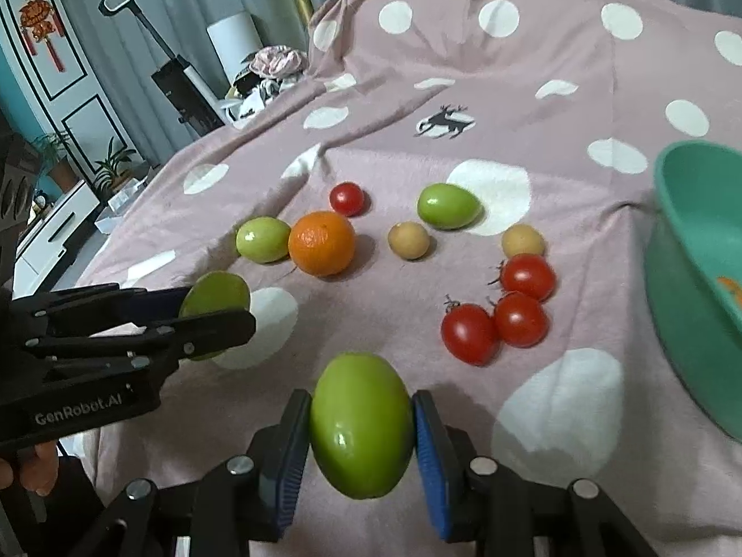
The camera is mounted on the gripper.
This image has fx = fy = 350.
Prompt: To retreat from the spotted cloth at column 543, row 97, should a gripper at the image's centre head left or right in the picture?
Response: left

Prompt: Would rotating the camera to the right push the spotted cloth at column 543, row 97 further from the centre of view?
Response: no

